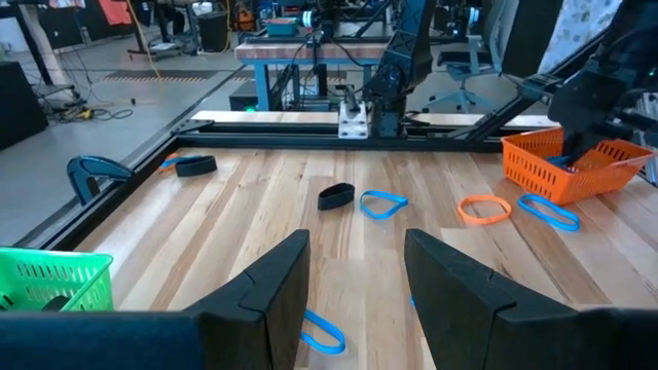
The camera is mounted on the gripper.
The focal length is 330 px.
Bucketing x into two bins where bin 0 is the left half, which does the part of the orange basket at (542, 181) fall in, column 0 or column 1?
column 1
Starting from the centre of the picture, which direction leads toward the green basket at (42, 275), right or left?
left
